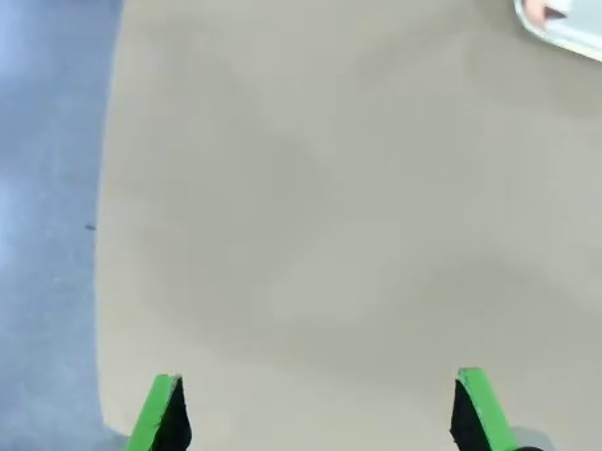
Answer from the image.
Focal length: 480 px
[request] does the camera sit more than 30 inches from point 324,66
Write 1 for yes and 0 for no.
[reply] 0
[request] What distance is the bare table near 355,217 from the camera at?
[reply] 16.4 inches.
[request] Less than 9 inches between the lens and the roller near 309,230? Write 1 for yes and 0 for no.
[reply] Not in the image.
